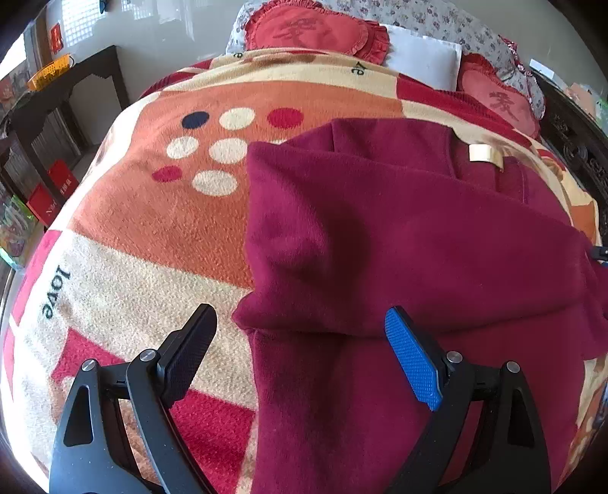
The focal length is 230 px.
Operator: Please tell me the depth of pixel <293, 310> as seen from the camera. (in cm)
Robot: Approximately 12 centimetres
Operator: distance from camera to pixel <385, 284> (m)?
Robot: Approximately 0.14 metres
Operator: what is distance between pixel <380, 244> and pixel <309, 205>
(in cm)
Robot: Approximately 6 centimetres
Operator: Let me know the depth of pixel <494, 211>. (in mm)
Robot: Approximately 150 millimetres
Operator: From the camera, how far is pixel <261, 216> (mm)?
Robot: Approximately 151 millimetres
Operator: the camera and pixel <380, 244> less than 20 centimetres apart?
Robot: Yes
